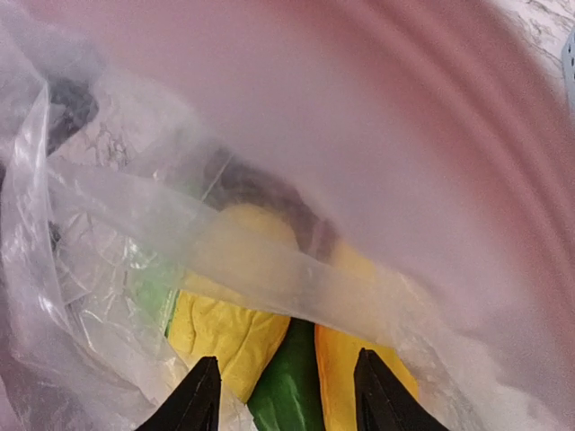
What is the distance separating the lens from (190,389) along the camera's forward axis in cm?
7.1

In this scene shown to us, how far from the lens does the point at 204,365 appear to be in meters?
0.084

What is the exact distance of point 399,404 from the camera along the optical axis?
6.2 cm

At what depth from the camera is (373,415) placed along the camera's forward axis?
0.075 m

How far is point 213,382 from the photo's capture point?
0.084 m

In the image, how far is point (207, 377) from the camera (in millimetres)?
79
